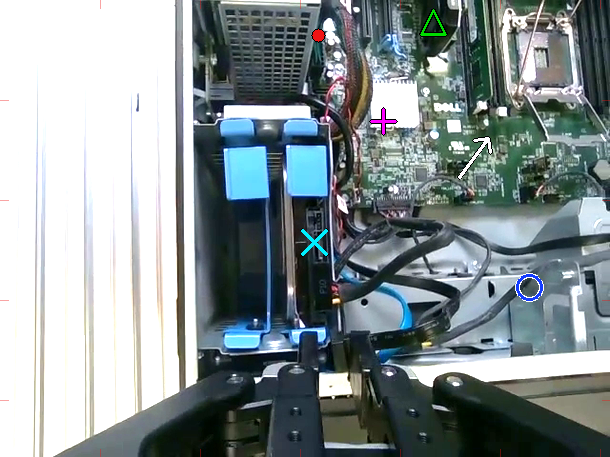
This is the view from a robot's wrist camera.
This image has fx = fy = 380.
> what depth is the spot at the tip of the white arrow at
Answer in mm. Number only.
352
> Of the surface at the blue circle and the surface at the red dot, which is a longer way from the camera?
surface at the red dot
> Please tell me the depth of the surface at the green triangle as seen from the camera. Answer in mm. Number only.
310
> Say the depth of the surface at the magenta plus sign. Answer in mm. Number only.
336
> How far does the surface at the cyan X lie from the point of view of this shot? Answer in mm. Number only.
192
